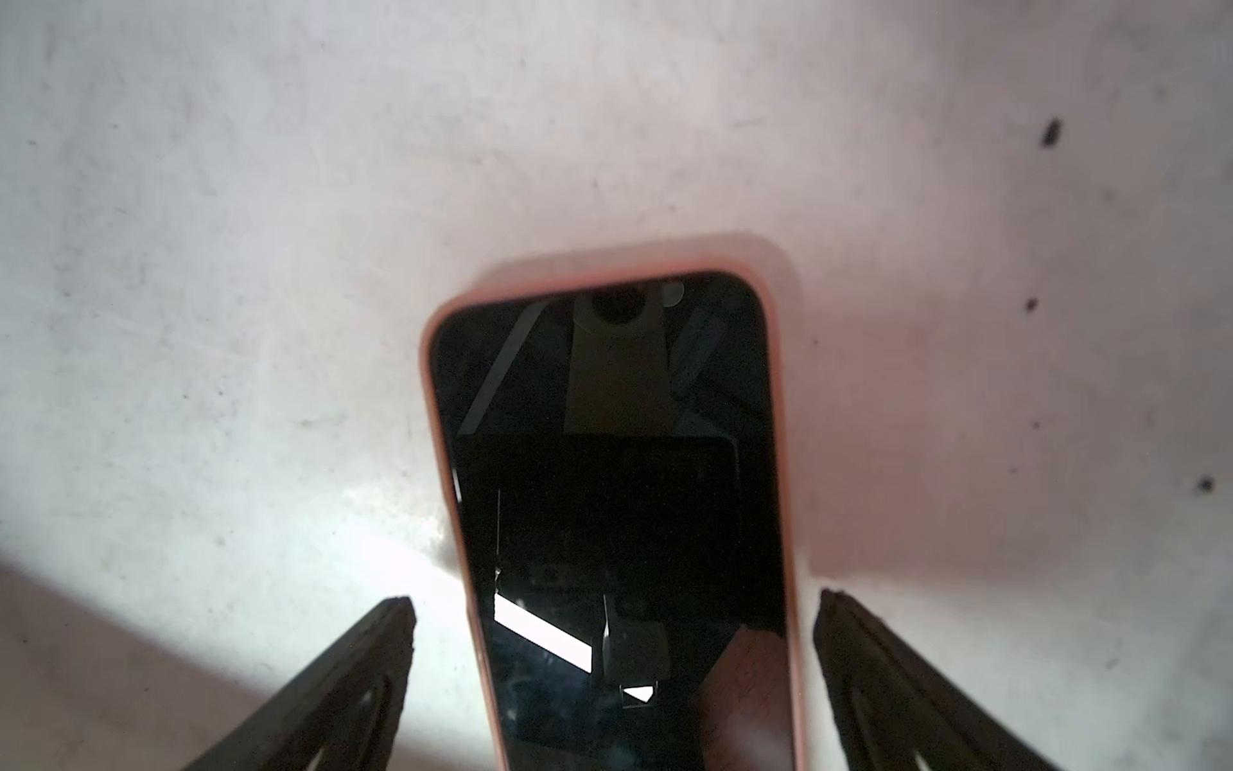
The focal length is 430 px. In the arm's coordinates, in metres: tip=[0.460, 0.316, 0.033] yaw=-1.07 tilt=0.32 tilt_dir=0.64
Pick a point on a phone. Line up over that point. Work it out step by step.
Phone: at (614, 467)
Going straight down, the gripper lands at: (612, 600)
Gap right in the image: about 0.000 m
Gap up in the image: about 0.032 m
Image right, in the arm's axes = (cos(yaw), sin(yaw)) = (cos(-1.07), sin(-1.07)) = (0.480, -0.877)
Image up, in the arm's axes = (-sin(yaw), cos(yaw)) = (0.877, 0.480)
Move = gap right * image right + gap up * image up = 0.000 * (0.480, -0.877) + 0.032 * (0.877, 0.480) = (0.028, 0.015) m
Target = tip + move = (0.460, 0.316) + (0.028, 0.015) = (0.488, 0.331) m
Distance to move = sqrt(0.028^2 + 0.015^2) = 0.032 m
Lined up before the move (within 0.02 m)? 0.032 >= 0.02, so no
